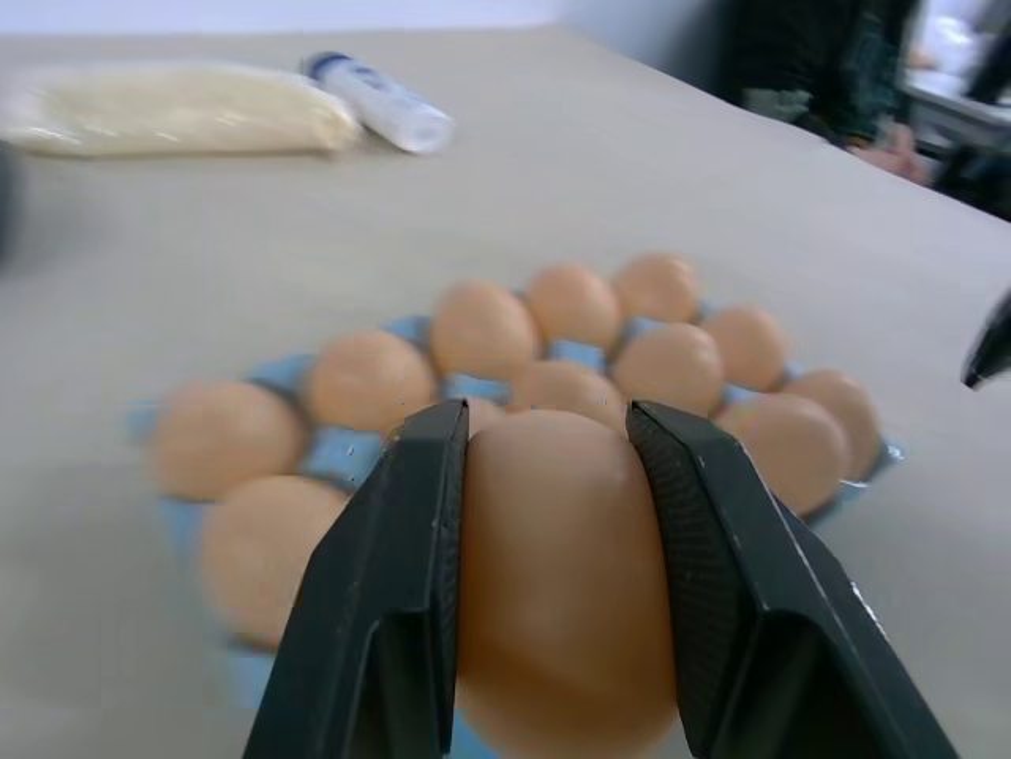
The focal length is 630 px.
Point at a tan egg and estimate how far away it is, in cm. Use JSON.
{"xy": [223, 435], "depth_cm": 15.8}
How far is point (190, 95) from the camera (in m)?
0.366
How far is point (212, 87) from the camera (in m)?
0.370
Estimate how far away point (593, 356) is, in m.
0.232
